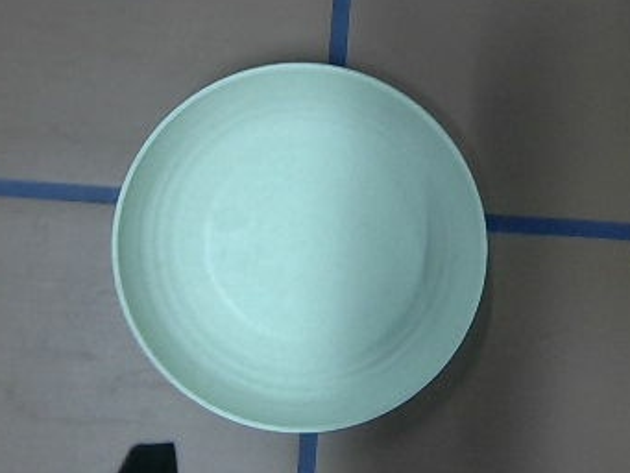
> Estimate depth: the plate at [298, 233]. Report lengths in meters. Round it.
0.48 m.
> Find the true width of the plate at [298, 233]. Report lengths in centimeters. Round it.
Best guess: 20 cm.
